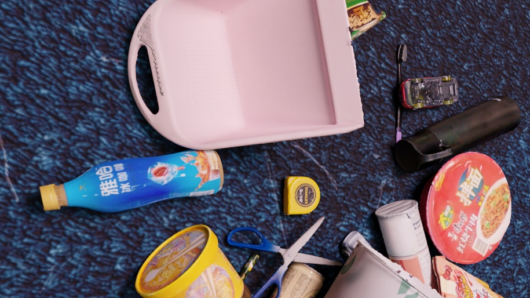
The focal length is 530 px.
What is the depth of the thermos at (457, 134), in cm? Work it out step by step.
Opposite edges: (396, 161), (518, 107)
Real size parallel to the image plane ≈ 23.0 cm
Size in the image = √((518 - 396)² + (161 - 107)²) = 133 px
Depth = focal length × real size / size in the image = 530 × 23.0 / 133 = 91.7 cm
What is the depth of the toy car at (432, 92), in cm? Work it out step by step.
Opposite edges: (399, 94), (458, 89)
Real size parallel to the image plane ≈ 10.0 cm
Size in the image = √((458 - 399)² + (94 - 89)²) = 59 px
Depth = focal length × real size / size in the image = 530 × 10.0 / 59 = 89.8 cm
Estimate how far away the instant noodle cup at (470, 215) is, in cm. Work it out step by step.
Opposite edges: (465, 152), (465, 264)
Real size parallel to the image plane ≈ 19.6 cm
Size in the image = 264 - 152 = 112 px
Depth = focal length × real size / size in the image = 530 × 19.6 / 112 = 92.8 cm
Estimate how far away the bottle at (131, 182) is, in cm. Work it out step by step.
Opposite edges: (41, 199), (222, 168)
Real size parallel to the image plane ≈ 23.4 cm
Size in the image = √((222 - 41)² + (199 - 168)²) = 184 px
Depth = focal length × real size / size in the image = 530 × 23.4 / 184 = 67.4 cm
